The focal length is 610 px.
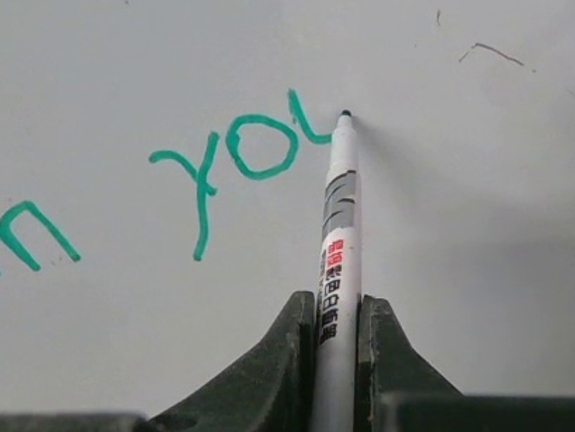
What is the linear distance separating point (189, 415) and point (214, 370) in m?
0.162

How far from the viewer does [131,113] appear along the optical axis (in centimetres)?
19.1

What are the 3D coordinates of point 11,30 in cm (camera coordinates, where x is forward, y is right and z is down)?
(17.8, -7.4, -5.0)

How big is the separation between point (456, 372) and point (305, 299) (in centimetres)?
13.3

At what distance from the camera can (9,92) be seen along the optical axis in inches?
7.29

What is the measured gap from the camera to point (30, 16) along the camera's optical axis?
0.176m

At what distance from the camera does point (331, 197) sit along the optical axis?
6.48 inches

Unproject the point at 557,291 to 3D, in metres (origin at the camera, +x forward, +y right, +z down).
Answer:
(0.239, 0.111, 0.031)

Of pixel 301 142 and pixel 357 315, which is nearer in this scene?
pixel 357 315

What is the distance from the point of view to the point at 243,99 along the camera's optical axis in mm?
191

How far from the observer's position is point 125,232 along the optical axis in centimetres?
20.9

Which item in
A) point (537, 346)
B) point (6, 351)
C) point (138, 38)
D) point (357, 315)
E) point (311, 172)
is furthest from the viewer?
point (537, 346)

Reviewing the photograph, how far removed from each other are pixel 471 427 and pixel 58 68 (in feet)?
0.578

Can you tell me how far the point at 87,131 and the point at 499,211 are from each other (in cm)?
14.2

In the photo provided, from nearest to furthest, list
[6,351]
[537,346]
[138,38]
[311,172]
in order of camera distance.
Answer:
[138,38], [311,172], [6,351], [537,346]

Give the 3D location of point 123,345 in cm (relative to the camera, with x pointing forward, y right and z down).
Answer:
(23.0, -5.9, 4.7)

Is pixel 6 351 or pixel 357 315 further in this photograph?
pixel 6 351

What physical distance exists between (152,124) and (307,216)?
58 mm

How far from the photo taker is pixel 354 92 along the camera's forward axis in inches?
7.60

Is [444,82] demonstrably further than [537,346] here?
No

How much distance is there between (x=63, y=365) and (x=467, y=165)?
16.2cm

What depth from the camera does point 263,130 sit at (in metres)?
0.196

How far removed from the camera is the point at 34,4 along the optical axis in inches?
6.89
